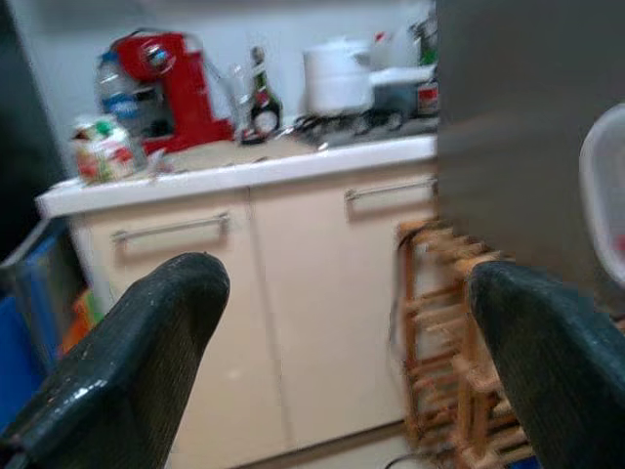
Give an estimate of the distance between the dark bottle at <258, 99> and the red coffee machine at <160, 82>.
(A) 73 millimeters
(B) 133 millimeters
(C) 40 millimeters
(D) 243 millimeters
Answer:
D
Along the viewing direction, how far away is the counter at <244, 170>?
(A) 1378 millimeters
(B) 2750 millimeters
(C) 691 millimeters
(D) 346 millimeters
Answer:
C
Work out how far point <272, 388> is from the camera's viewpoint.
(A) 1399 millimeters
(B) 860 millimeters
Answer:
B
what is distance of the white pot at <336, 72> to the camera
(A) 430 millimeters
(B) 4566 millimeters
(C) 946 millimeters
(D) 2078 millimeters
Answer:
C
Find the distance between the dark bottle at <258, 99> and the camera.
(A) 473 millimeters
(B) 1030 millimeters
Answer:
B
